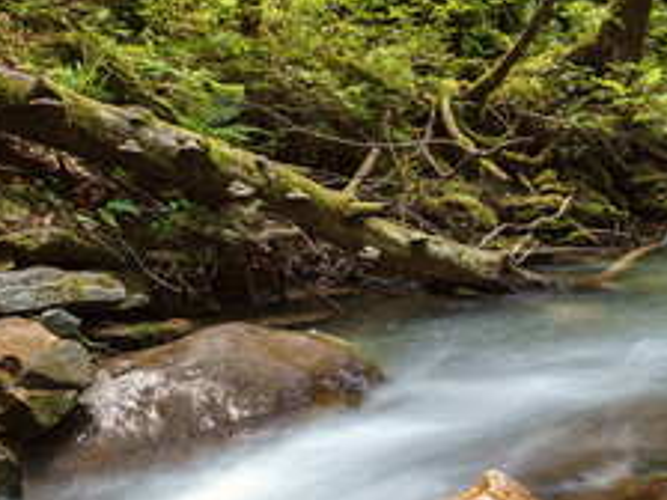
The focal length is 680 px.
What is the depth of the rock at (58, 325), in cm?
477.1
